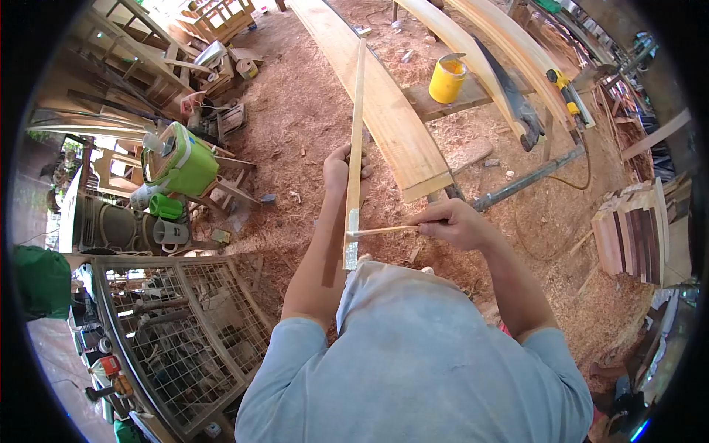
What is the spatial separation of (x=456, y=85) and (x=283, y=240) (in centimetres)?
130.8

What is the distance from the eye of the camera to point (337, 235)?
393mm

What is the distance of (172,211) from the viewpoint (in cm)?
101.0

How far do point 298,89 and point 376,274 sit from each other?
5.505ft

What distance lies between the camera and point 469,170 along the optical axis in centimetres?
137.3

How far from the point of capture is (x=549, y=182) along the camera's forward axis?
1398 millimetres

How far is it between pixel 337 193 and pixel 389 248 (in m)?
1.059

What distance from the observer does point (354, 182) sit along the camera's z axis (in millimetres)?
396

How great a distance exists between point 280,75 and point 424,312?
80.87 inches

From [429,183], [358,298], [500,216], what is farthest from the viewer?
[500,216]

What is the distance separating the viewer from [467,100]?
0.632 m

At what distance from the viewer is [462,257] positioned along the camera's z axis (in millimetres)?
1363

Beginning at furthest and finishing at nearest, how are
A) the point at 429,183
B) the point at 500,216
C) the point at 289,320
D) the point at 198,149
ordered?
the point at 500,216
the point at 198,149
the point at 429,183
the point at 289,320

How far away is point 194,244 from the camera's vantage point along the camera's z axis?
109.2cm

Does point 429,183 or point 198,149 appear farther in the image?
point 198,149

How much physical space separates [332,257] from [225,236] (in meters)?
1.413

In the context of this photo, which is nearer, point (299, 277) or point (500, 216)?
point (299, 277)

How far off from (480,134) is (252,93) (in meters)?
1.885

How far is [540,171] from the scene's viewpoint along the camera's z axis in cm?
64.8

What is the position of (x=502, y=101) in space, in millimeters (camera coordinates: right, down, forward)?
(501, -430, 597)

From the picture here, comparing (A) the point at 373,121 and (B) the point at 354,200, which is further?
(A) the point at 373,121

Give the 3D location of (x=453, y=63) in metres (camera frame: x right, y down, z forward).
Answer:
(0.280, -0.481, 0.516)

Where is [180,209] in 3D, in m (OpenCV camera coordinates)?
(-1.075, -0.086, 1.039)
